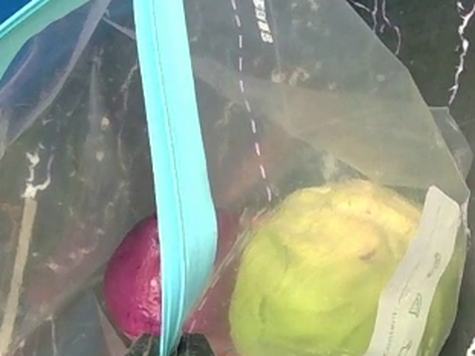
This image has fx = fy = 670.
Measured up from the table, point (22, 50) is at 238 mm.
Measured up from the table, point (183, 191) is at 245 mm.
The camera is 357 mm above the table.
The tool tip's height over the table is 225 mm.
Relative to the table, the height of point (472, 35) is 0 mm.
